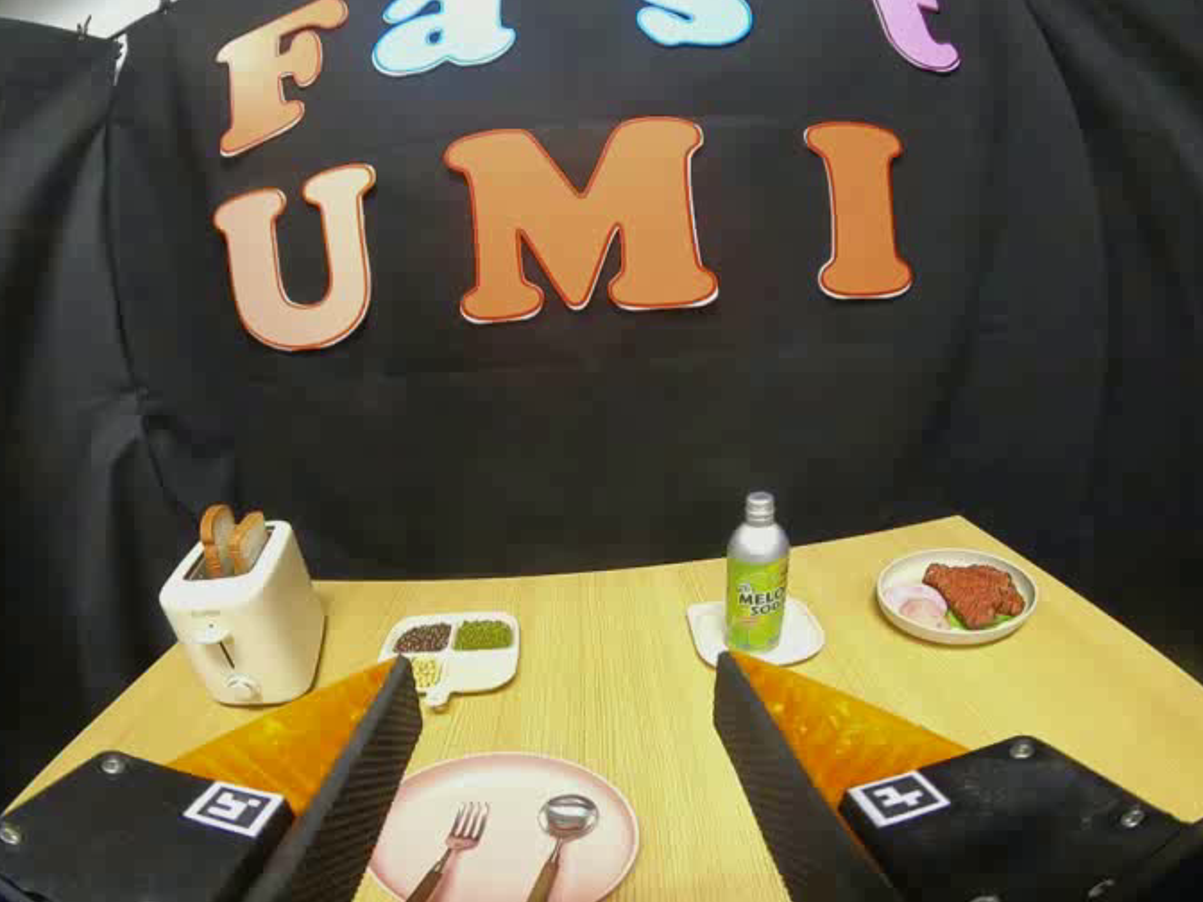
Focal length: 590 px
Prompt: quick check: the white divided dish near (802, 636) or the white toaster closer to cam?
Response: the white toaster

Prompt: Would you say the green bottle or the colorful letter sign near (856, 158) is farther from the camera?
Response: the colorful letter sign

